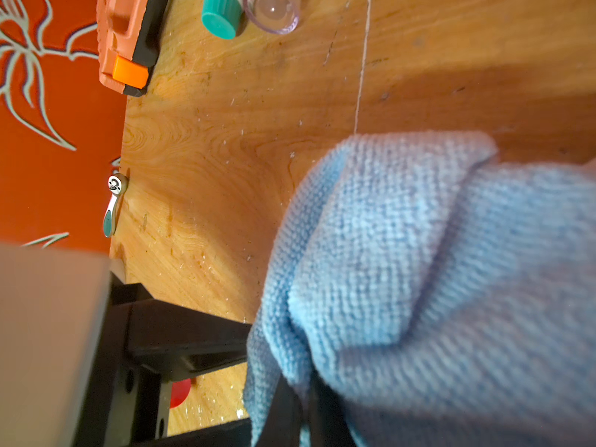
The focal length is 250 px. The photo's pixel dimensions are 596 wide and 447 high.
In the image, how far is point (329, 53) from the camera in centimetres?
14.0

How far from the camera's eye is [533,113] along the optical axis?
78 millimetres

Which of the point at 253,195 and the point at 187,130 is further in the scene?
the point at 187,130

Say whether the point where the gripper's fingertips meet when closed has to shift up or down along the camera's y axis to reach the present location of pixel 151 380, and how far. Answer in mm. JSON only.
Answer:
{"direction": "down", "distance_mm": 19}

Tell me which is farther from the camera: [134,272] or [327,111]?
[134,272]

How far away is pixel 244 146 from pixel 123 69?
0.983 feet

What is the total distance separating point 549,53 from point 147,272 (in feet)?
1.374

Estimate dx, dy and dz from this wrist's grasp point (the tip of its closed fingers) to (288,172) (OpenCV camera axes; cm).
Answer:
(-1.0, -7.9, 6.3)

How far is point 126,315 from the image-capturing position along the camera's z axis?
10.0 cm

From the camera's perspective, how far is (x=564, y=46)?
73mm

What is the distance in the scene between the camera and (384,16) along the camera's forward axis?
116mm

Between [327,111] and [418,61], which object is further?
[327,111]

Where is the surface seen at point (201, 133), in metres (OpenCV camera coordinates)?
(-0.097, -0.085, 0.255)

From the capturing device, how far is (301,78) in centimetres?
15.5

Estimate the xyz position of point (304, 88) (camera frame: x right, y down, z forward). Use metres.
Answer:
(0.004, -0.078, 0.153)

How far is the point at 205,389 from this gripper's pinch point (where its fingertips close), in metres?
0.170

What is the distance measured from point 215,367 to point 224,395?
0.084 m

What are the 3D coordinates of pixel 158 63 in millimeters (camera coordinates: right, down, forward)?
(-207, -222, 374)

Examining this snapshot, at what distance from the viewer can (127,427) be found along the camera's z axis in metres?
0.098

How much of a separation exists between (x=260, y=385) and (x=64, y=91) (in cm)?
64.7

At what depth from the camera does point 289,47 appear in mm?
164

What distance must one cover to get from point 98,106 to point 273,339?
2.109 ft

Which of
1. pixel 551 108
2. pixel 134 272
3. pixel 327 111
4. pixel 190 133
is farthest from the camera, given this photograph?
pixel 134 272

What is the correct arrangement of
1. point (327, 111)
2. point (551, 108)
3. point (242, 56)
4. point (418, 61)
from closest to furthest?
1. point (551, 108)
2. point (418, 61)
3. point (327, 111)
4. point (242, 56)

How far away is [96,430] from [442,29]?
0.597 feet

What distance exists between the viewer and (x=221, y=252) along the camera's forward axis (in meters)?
0.214

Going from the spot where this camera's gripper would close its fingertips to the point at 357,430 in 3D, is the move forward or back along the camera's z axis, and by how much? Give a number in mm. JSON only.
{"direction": "back", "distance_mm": 29}
